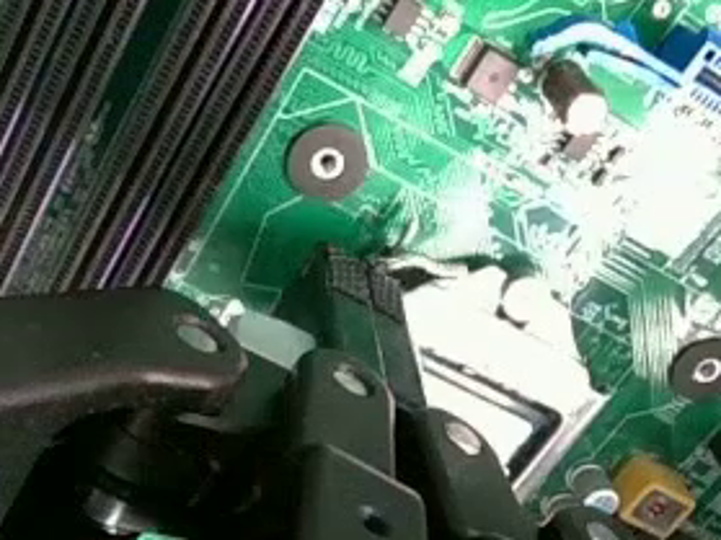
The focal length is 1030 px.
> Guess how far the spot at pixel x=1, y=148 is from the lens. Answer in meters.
0.14 meters.
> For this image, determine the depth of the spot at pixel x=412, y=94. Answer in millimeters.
149 millimeters.
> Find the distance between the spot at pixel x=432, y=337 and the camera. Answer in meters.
0.16 meters.
